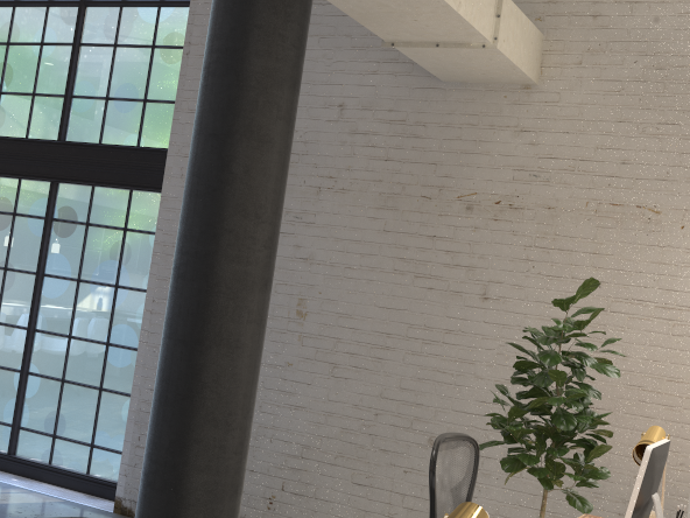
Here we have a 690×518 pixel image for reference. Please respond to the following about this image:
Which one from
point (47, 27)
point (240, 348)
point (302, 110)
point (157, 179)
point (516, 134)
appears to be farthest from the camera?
point (47, 27)

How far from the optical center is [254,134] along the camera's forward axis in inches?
205

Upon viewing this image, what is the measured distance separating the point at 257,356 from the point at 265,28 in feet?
5.48

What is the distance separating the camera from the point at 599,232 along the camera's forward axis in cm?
575

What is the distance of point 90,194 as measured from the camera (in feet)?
25.4

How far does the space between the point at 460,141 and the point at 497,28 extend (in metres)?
1.07

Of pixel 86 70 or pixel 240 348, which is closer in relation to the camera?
pixel 240 348

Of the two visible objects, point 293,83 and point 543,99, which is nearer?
point 293,83

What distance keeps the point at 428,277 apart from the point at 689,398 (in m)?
1.61

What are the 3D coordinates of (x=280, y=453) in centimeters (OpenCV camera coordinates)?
(-40, 121, 649)

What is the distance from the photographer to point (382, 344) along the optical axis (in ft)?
20.5

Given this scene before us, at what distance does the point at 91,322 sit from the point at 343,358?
2251 mm

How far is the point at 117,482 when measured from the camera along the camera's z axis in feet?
24.2

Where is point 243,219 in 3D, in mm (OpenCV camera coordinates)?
(-512, -197, 5182)

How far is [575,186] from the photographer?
230 inches

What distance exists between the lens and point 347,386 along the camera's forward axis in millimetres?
6332

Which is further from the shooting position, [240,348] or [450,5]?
[240,348]

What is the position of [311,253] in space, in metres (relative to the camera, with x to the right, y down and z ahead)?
(-0.21, -0.03, 6.52)

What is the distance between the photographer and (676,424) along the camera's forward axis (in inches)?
216

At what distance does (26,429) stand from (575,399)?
5406 millimetres

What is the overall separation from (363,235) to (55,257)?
273cm

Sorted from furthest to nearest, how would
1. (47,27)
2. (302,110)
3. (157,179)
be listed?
1. (47,27)
2. (157,179)
3. (302,110)

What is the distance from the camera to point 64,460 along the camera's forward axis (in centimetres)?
762
